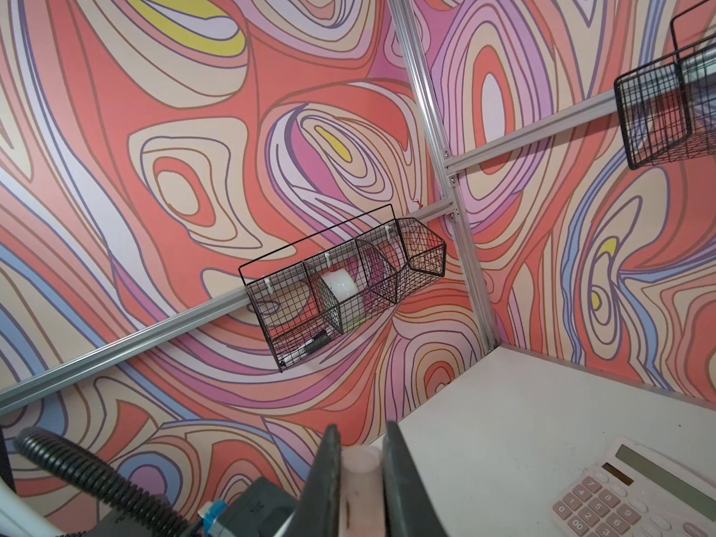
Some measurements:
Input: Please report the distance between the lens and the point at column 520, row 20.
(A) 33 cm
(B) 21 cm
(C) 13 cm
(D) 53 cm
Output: D
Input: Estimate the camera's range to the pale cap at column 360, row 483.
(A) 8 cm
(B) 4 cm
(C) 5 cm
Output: A
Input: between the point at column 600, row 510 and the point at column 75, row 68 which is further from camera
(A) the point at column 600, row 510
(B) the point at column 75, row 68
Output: B
